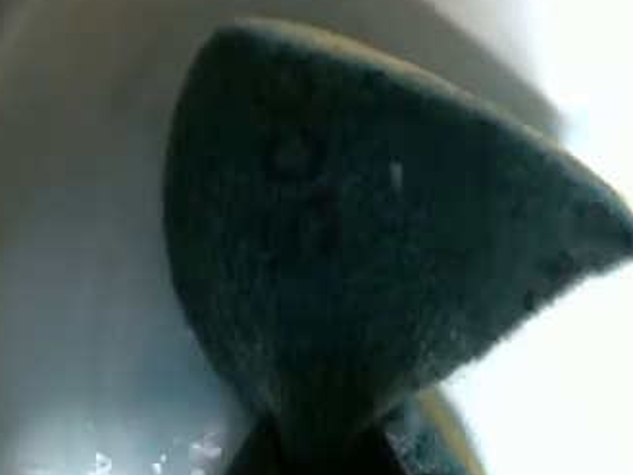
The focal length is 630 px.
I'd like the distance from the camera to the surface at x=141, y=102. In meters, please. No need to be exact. The surface at x=141, y=102 has a depth from the camera of 0.10 m.
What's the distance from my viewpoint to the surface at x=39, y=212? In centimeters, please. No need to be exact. Measured from the camera, the surface at x=39, y=212 is 10 cm away.
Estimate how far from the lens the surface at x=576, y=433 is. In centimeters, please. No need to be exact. In this image, the depth of the surface at x=576, y=433 is roughly 13 cm.
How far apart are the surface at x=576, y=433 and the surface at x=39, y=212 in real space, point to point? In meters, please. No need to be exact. A straight line from the surface at x=576, y=433 to the surface at x=39, y=212 would be 0.11 m long.
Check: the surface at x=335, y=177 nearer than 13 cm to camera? yes
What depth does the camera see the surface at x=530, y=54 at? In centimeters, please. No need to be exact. From the lens, the surface at x=530, y=54 is about 11 cm away.
